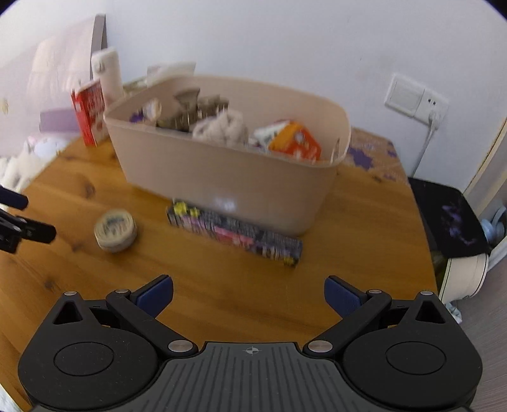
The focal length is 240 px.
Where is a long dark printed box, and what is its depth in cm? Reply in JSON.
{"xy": [229, 230], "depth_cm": 24.7}
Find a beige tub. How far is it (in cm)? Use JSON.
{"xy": [277, 192], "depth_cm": 22.4}
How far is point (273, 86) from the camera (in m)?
0.32
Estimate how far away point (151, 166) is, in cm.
25.9
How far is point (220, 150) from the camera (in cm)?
20.8
